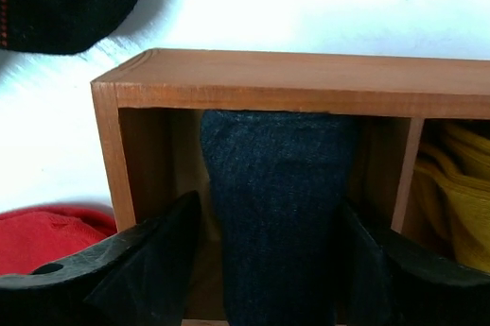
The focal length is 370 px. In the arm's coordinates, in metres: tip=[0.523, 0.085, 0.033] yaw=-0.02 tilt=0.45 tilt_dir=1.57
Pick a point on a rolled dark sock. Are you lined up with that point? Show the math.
Rolled dark sock: pixel (279, 298)
Spot straight below the gripper: (263, 200)
Gap right in the image: about 0.007 m
Gap up in the image: about -0.011 m
Image right, in the arm's axes = (cos(yaw), sin(yaw)) = (cos(-0.02), sin(-0.02)) = (1.000, -0.020)
Image up, in the arm's axes = (-sin(yaw), cos(yaw)) = (0.020, 1.000)
Move = gap right * image right + gap up * image up = 0.007 * (1.000, -0.020) + (-0.011) * (0.020, 1.000) = (0.007, -0.011) m
New position = tip + move = (0.523, 0.085) + (0.007, -0.011) = (0.530, 0.074) m
Length of the move = sqrt(0.007^2 + (-0.011)^2) = 0.013 m
Lined up (within 0.02 m)? 0.013 < 0.02, so yes
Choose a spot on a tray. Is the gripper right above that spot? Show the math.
Tray: pixel (326, 80)
Spot straight below the gripper: (263, 200)
Gap right in the image: about 0.020 m
Gap up in the image: about 0.054 m
Image right, in the arm's axes = (cos(yaw), sin(yaw)) = (cos(-0.02), sin(-0.02)) = (1.000, -0.020)
Image up, in the arm's axes = (-sin(yaw), cos(yaw)) = (0.020, 1.000)
Move = gap right * image right + gap up * image up = 0.020 * (1.000, -0.020) + 0.054 * (0.020, 1.000) = (0.021, 0.054) m
New position = tip + move = (0.523, 0.085) + (0.021, 0.054) = (0.544, 0.139) m
Length of the move = sqrt(0.021^2 + 0.054^2) = 0.058 m
Lined up (within 0.02 m)? 0.058 >= 0.02, so no
